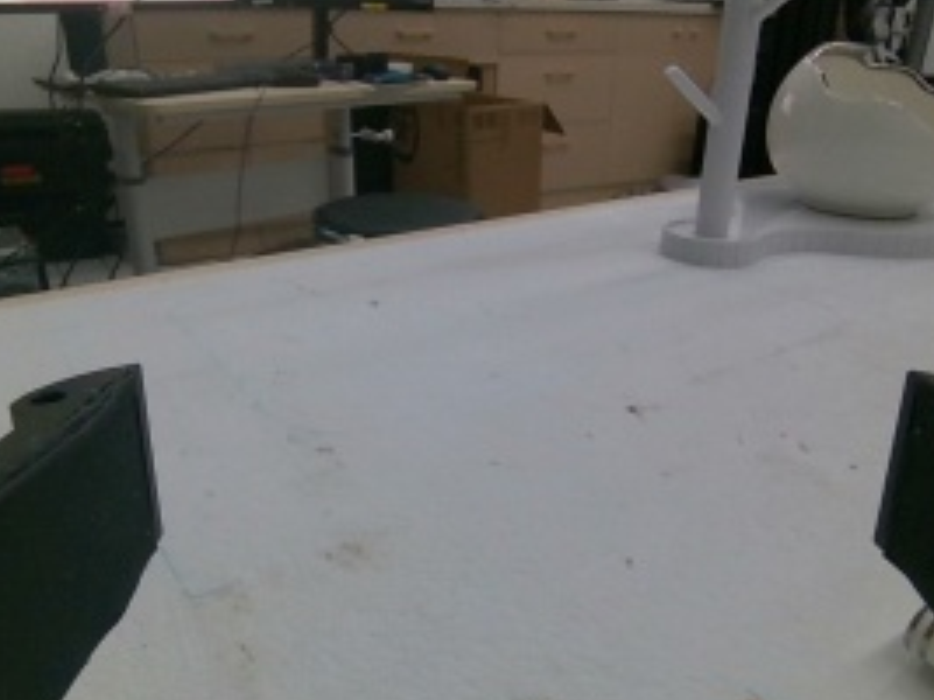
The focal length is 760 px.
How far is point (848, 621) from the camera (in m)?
0.185
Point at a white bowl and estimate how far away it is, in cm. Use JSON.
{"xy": [876, 138], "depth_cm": 46.8}
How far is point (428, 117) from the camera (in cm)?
227.0
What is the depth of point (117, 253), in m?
2.109
